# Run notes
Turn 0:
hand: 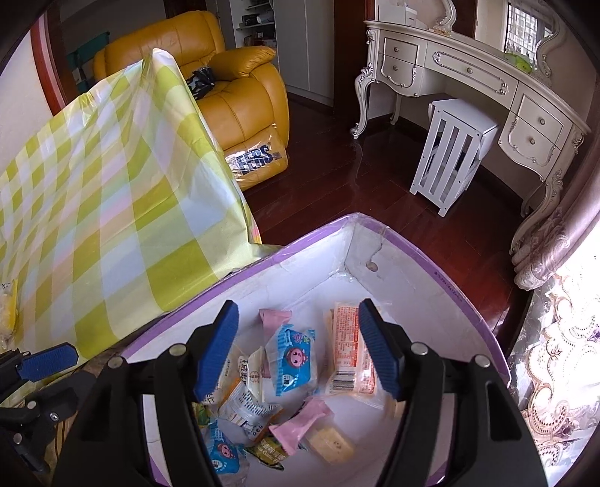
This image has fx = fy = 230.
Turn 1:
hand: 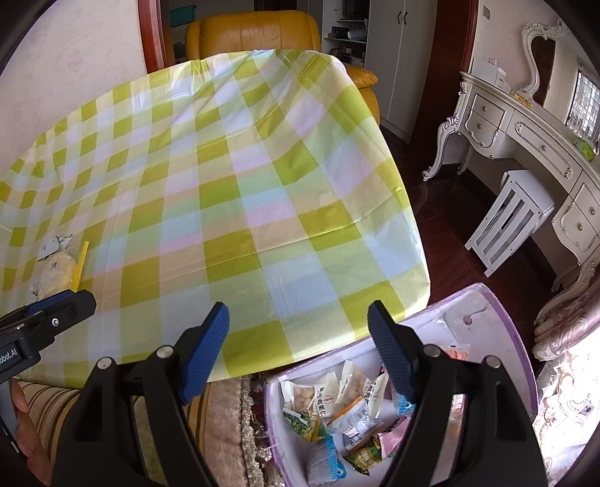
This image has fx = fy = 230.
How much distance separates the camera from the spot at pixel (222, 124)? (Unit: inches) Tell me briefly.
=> About 14.8 inches from the camera.
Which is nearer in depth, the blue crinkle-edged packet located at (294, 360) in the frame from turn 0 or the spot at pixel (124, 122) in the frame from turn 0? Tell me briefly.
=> Should be the blue crinkle-edged packet located at (294, 360) in the frame from turn 0.
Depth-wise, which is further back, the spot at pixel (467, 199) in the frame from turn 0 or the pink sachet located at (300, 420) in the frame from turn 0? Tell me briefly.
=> The spot at pixel (467, 199) in the frame from turn 0 is further away.
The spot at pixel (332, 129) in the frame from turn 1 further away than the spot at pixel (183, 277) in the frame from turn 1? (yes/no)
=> yes
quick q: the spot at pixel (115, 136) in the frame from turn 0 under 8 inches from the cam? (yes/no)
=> no
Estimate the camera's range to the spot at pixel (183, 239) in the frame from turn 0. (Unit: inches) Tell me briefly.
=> Estimated at 7.4 inches.
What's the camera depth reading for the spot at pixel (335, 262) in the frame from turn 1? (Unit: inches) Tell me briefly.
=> About 9.0 inches from the camera.
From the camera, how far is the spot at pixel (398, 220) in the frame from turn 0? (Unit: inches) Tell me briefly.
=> I'd say 37.4 inches.
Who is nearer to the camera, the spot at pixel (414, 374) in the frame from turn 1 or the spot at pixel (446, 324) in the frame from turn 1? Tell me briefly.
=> The spot at pixel (414, 374) in the frame from turn 1 sits closer.
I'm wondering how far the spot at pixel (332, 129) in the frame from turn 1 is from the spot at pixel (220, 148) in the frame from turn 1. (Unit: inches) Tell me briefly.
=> Around 7.6 inches.
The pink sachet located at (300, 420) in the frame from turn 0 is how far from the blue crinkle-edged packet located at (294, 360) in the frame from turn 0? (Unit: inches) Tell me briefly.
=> ~2.5 inches
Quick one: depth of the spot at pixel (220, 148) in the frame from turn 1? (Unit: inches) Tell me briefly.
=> About 13.7 inches from the camera.
